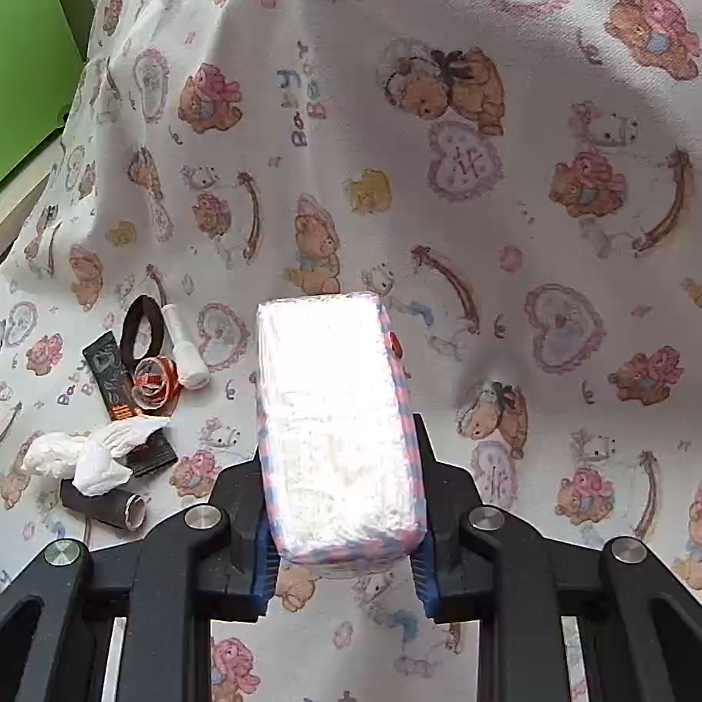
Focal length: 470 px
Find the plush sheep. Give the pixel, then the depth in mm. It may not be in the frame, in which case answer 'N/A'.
N/A

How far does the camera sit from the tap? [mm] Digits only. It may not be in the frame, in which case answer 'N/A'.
N/A

Set the gripper width for the tissue pack: how wide is it? [mm] Digits only. It may not be in the frame, in which case answer 'N/A'.
28

